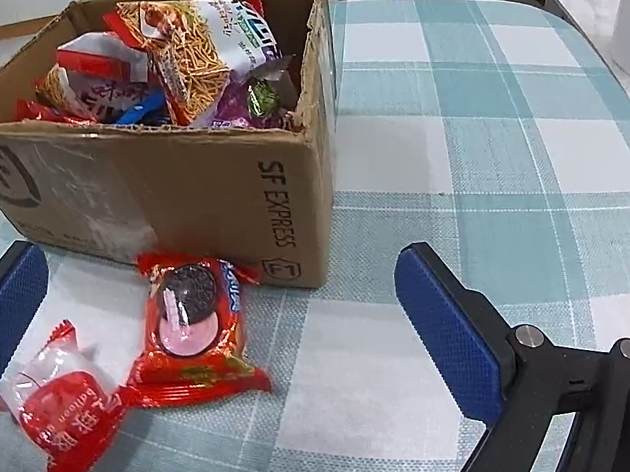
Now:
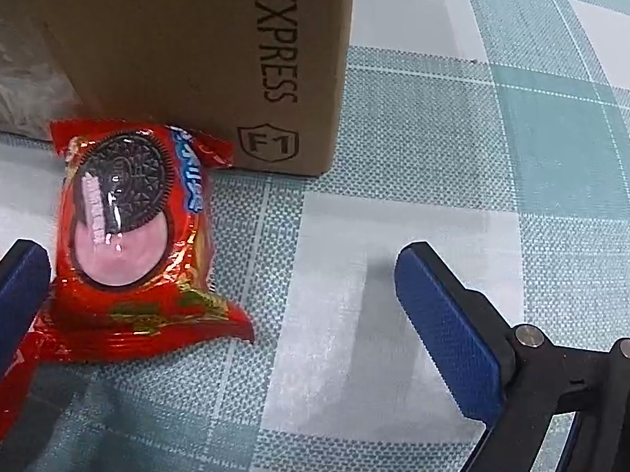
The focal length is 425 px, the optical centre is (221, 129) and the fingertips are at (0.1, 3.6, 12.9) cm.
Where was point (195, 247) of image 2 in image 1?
[235, 333]
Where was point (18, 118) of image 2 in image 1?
[110, 248]
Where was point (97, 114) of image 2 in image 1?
[171, 249]
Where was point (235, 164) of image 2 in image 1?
[261, 282]
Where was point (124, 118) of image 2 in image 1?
[189, 253]
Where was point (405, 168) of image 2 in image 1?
[380, 280]
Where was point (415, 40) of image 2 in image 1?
[396, 179]
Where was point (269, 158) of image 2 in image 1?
[283, 278]
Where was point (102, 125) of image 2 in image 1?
[175, 258]
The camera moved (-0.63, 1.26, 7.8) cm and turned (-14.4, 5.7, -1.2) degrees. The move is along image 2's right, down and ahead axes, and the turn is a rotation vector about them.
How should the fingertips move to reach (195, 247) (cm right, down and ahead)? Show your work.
In image 1: (235, 333)
Lens distortion: too large to triangulate
Estimated depth ≈ 11.0 cm
Right of the camera = (x − centre x) × depth ÷ focal length = (195 − 221) × 11.0 ÷ 425 = -0.7 cm
Down from the camera = (y − centre y) × depth ÷ focal length = (247 − 129) × 11.0 ÷ 425 = 3.1 cm
Offset = (right, down, depth) − fingertips = (-0.7, 3.1, 11.0) − (0.1, 3.6, 12.9) = (-0.8, -0.5, -1.9) cm
Between the fingers? yes
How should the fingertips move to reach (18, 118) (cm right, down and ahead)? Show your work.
In image 1: (110, 248)
Lens distortion: too large to triangulate
Estimated depth ≈ 15.8 cm
Right of the camera ≈ -8.2 cm
Down from the camera ≈ -0.5 cm
Offset = (right, down, depth) − fingertips = (-8.2, -0.5, 15.8) − (0.1, 3.6, 12.9) = (-8.3, -4.1, 2.9) cm
Between the fingers? no
